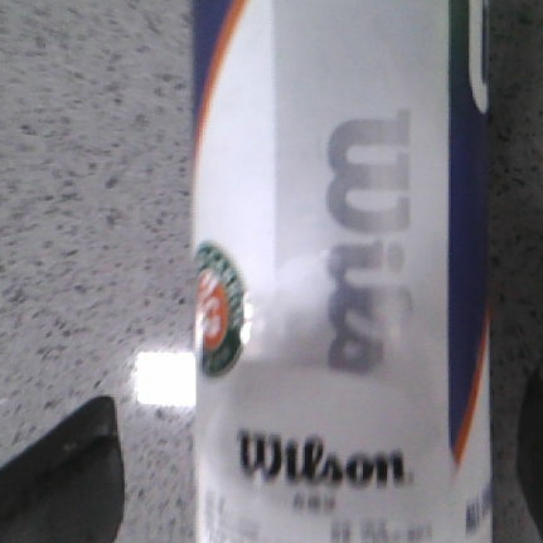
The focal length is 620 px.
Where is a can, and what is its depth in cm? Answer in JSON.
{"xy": [344, 461], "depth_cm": 12.5}
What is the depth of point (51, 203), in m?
0.216
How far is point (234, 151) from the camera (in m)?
0.132
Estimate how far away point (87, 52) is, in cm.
21.2
